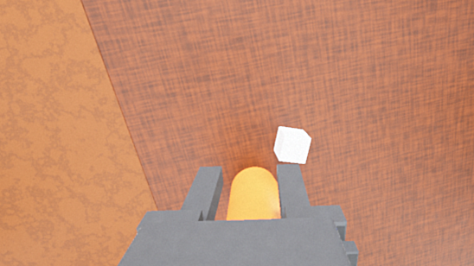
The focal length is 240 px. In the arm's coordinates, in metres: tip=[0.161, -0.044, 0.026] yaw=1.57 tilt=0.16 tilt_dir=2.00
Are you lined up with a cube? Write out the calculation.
Cube: pixel (291, 145)
Going straight down, the gripper lands at: (239, 122)
Error right in the picture ≈ 0.050 m
Error up in the picture ≈ -0.019 m
Picture right, in the arm's axes = (cos(yaw), sin(yaw)) = (cos(1.57), sin(1.57)) = (0.001, 1.000)
Picture up, in the arm's axes = (-sin(yaw), cos(yaw)) = (-1.000, 0.001)
Move = error right · picture right + error up · picture up = 0.050 · (0.001, 1.000) + (-0.019) · (-1.000, 0.001) = (0.019, 0.050) m
Target = tip + move = (0.161, -0.044) + (0.019, 0.050) = (0.180, 0.006) m
Distance to move = √(0.019² + 0.050²) = 0.053 m
Lined up (within 0.02 m)? 0.053 ≥ 0.02, so no
